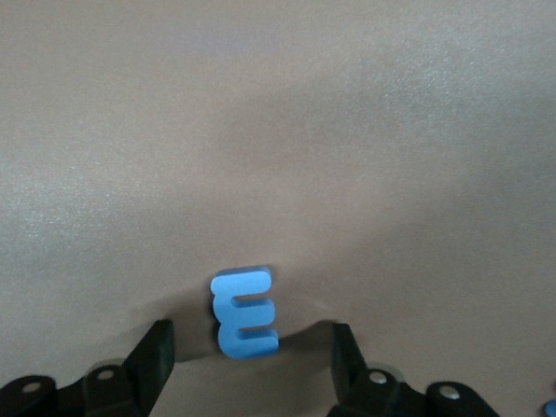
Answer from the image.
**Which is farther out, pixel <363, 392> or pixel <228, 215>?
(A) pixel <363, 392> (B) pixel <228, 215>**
(B)

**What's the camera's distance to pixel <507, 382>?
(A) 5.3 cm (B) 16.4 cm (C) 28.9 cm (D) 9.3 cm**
(B)

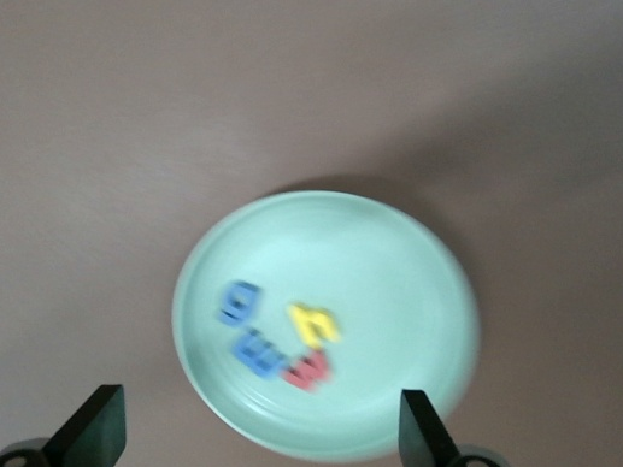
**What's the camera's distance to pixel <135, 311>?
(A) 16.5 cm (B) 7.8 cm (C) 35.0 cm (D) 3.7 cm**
(C)

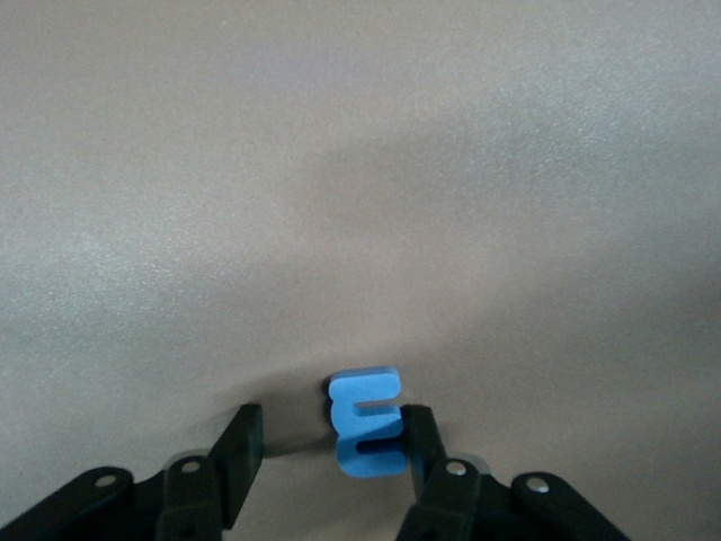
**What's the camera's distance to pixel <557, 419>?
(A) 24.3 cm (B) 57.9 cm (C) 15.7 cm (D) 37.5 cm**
(C)

